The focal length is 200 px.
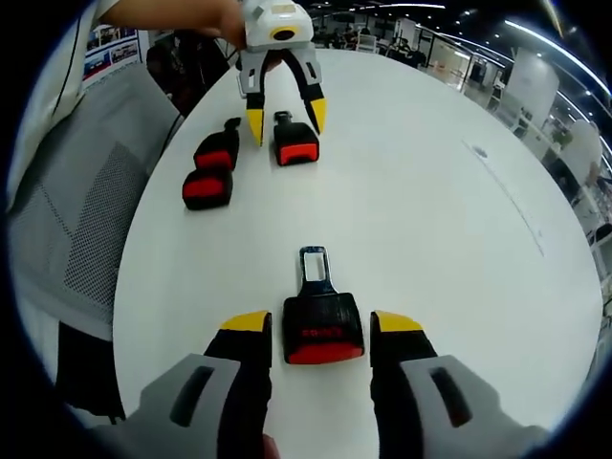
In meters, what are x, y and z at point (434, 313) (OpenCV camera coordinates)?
(0.105, 0.073, 0.139)

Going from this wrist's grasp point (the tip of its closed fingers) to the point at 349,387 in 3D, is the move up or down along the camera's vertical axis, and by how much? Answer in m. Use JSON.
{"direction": "down", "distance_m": 0.050}

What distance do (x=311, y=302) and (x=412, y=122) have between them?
0.413 meters

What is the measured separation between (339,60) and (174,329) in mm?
1009

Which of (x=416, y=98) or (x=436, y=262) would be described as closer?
(x=436, y=262)

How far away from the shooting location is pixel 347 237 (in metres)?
0.182

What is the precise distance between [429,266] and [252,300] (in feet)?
0.524

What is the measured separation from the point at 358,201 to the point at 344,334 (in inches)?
5.56

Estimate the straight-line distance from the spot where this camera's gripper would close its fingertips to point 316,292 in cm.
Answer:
2.0

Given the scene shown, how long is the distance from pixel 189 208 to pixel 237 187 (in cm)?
5.9

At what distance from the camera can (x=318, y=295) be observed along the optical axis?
0.413ft

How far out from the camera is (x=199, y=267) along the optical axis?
6.18 inches

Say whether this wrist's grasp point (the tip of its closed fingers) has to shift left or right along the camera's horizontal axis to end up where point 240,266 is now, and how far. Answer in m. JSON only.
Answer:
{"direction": "left", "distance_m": 0.064}

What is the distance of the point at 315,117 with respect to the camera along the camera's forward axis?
0.230m

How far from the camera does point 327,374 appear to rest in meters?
0.114

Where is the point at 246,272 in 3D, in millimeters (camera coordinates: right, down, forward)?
(-54, 36, 158)

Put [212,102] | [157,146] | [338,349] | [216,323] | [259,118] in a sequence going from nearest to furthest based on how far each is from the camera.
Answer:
[338,349] → [216,323] → [259,118] → [157,146] → [212,102]

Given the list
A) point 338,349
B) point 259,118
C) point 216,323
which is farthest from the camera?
point 259,118

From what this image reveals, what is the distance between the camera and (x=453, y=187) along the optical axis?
0.783 feet

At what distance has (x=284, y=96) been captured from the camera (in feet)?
1.289

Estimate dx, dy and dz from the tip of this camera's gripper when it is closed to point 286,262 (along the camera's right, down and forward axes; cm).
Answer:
(-2.5, -3.4, 3.9)

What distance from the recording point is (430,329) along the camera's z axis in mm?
131

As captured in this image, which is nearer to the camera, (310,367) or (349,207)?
(310,367)

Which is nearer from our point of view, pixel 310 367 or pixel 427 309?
pixel 310 367

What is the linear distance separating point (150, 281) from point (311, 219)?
171 millimetres

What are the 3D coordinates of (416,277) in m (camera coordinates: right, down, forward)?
(0.093, 0.044, 0.160)

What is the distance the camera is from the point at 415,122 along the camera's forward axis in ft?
1.149
